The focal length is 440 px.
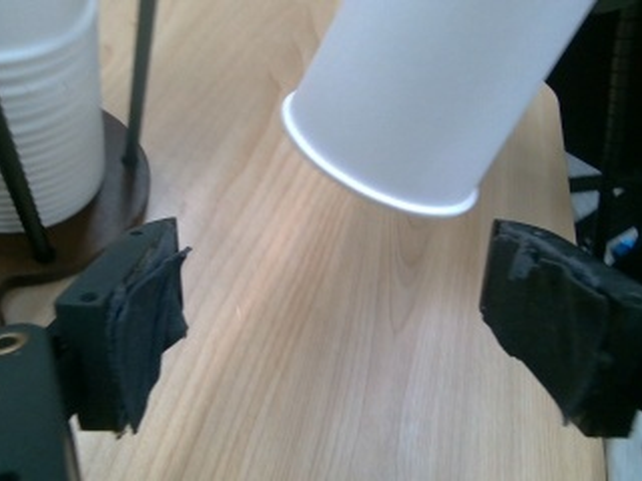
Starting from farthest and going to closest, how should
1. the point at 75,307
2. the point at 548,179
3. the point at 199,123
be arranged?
the point at 548,179
the point at 199,123
the point at 75,307

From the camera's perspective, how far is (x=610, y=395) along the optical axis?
7.1 cm

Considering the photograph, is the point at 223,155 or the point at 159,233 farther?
the point at 223,155

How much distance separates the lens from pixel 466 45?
0.374ft

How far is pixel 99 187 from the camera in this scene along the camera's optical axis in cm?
19.9

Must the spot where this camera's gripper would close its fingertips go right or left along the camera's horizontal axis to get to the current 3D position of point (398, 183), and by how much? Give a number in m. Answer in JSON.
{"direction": "right", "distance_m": 0.022}

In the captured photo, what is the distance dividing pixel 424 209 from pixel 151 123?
0.177 meters

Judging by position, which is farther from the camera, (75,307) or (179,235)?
(179,235)

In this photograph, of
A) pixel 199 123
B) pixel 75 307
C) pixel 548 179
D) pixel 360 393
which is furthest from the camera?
pixel 548 179

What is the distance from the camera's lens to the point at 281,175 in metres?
0.261

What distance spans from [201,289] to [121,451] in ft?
0.246

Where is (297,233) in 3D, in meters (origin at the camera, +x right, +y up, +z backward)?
(-0.013, 0.004, -0.242)

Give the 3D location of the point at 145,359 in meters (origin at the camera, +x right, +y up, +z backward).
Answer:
(-0.032, -0.022, -0.077)

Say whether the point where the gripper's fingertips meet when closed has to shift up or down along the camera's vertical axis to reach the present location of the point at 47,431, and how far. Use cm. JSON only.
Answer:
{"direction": "down", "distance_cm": 2.0}

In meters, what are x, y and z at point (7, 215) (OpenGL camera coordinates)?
(-0.124, 0.010, -0.162)

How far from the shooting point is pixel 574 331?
7.5 centimetres

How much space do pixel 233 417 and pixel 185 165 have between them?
137mm

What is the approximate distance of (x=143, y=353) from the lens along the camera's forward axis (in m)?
0.077

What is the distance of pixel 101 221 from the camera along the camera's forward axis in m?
0.190

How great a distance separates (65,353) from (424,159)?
4.22 inches

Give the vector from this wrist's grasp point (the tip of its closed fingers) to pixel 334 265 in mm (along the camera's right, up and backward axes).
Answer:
(5, -12, -127)

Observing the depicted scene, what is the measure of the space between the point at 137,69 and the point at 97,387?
14.3cm

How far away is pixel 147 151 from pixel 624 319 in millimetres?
227

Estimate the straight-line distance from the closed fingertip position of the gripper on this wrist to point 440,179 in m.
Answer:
0.049

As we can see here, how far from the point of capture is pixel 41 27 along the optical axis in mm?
118

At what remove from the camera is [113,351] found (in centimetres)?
6.6
